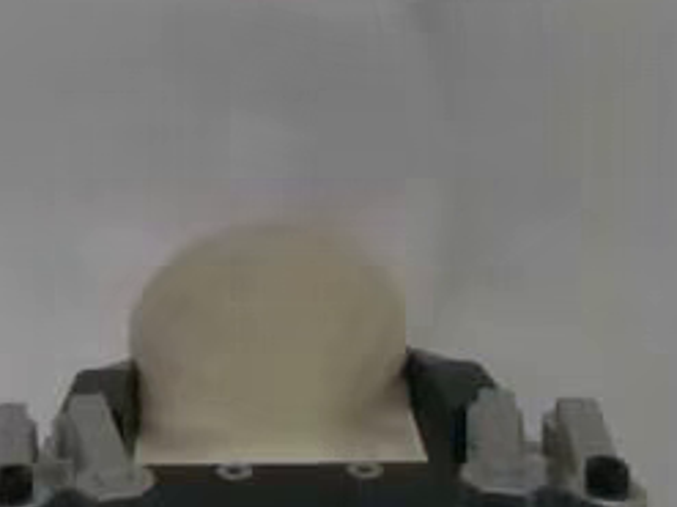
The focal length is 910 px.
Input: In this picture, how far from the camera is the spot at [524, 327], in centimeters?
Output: about 45.1 centimeters
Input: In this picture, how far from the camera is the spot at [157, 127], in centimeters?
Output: about 35.4 centimeters
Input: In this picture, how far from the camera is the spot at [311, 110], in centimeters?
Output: about 37.3 centimeters
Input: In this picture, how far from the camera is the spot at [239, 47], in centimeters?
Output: about 35.8 centimeters
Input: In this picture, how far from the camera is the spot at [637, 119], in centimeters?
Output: about 45.8 centimeters
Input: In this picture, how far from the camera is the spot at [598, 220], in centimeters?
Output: about 45.8 centimeters
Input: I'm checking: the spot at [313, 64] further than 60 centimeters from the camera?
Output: nope
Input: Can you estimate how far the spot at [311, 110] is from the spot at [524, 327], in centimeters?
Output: about 15.7 centimeters
